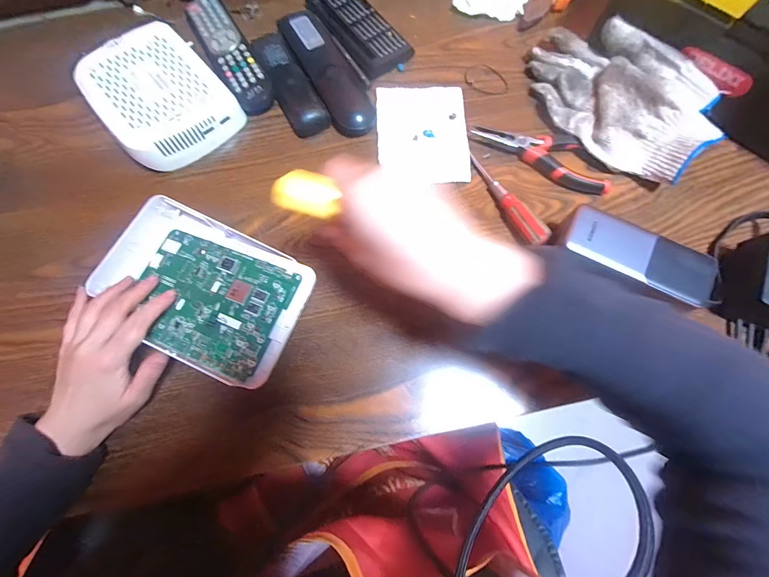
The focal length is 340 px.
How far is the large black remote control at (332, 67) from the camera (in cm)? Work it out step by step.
Edge pixels: (295, 12), (366, 134)
Actual size across the view ≈ 16.7 cm
Size in pixels = √((366 - 295)² + (134 - 12)²) = 141 px
Distance from the camera = focal length × actual size / size in pixels = 340 × 16.7 / 141 = 40.3 cm
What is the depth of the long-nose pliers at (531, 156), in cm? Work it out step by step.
Edge pixels: (472, 126), (602, 195)
Actual size across the view ≈ 16.4 cm
Size in pixels = √((602 - 472)² + (195 - 126)²) = 147 px
Distance from the camera = focal length × actual size / size in pixels = 340 × 16.4 / 147 = 37.9 cm
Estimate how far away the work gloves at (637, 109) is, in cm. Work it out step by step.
Edge pixels: (549, 32), (700, 154)
Actual size across the view ≈ 21.1 cm
Size in pixels = √((700 - 549)² + (154 - 32)²) = 194 px
Distance from the camera = focal length × actual size / size in pixels = 340 × 21.1 / 194 = 37.0 cm
